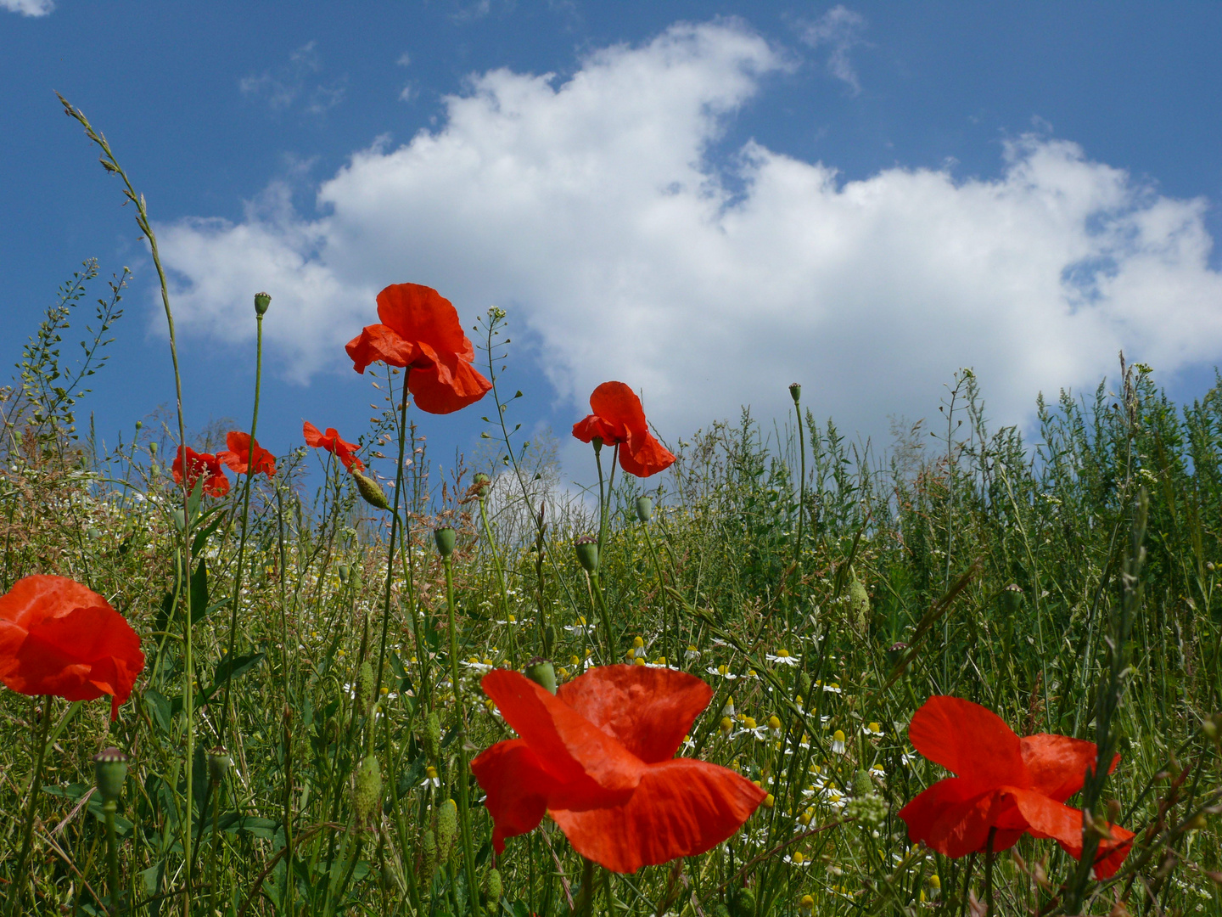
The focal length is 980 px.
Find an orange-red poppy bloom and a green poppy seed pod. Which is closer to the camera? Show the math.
Orange-red poppy bloom: pixel (610, 766), depth ≈ 21.2 cm
Green poppy seed pod: pixel (367, 790), depth ≈ 28.1 cm
Comparison: 21.2 < 28.1
Answer: orange-red poppy bloom
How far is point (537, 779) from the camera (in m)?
0.222
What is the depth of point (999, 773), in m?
0.264
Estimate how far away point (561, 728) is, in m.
0.207
